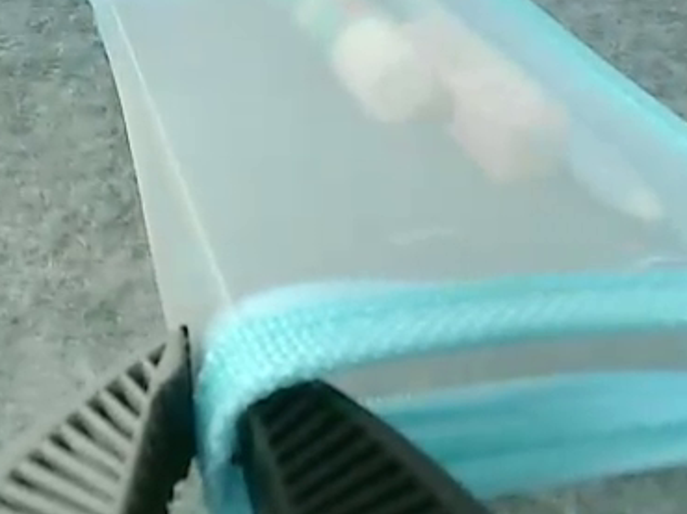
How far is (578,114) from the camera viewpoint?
0.220 meters

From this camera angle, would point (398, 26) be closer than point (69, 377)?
No

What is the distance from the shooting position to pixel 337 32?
0.242 metres

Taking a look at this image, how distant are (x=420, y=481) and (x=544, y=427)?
6.5cm

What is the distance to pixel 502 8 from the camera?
263mm

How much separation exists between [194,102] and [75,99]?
7.0 centimetres

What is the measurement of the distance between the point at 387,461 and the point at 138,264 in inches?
5.66

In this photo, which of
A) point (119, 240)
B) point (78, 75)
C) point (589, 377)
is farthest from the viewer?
point (78, 75)

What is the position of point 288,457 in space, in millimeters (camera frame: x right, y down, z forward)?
(-7, 24, 101)

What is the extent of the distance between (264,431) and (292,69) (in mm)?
142

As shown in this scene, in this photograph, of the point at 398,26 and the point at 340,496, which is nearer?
the point at 340,496

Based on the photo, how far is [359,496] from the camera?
93 millimetres

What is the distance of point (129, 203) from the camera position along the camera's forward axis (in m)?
0.238

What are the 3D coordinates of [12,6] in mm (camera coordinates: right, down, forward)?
(-117, -89, 287)

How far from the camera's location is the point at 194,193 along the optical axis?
187 mm

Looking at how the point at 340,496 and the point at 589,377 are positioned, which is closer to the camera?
the point at 340,496

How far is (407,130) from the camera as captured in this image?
0.213m

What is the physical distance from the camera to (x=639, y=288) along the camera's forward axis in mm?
136

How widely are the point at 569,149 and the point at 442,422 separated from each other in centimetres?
9.4

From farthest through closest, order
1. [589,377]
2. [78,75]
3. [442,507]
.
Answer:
[78,75]
[589,377]
[442,507]

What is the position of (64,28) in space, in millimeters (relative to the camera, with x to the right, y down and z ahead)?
(-97, -79, 281)

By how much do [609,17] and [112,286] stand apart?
190 mm

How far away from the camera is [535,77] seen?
0.234 metres
